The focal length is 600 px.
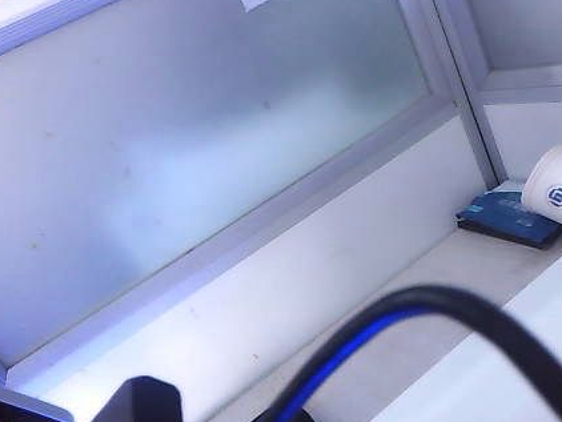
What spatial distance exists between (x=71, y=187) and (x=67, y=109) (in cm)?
6.8

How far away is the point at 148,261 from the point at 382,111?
0.310 m

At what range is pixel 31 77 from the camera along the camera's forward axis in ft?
1.736

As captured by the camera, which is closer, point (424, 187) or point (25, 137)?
point (25, 137)

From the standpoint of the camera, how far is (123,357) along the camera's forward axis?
0.584 meters

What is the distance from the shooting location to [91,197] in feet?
1.849

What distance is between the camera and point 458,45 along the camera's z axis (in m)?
0.684

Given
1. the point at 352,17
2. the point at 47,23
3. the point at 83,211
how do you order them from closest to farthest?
the point at 47,23 < the point at 83,211 < the point at 352,17

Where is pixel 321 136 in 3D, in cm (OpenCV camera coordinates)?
(4.4, -8.1, 66.0)

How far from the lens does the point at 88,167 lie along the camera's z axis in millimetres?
559

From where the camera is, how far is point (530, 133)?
2.193 ft

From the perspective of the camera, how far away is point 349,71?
0.664 meters

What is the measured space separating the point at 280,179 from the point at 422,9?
0.248 m

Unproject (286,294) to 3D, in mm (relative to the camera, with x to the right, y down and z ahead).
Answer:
(7, 91, 651)

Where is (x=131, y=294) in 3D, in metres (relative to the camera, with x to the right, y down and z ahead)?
(-0.144, 0.081, 0.588)

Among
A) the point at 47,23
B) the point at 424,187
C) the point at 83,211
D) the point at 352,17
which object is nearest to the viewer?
the point at 47,23

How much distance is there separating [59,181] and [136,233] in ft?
0.275

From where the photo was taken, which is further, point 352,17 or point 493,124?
point 493,124

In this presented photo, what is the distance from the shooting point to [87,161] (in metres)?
0.558

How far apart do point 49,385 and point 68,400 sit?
0.078 feet

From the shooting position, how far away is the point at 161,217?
59.5 cm

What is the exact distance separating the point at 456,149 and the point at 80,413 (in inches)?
19.76

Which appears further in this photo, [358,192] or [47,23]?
[358,192]
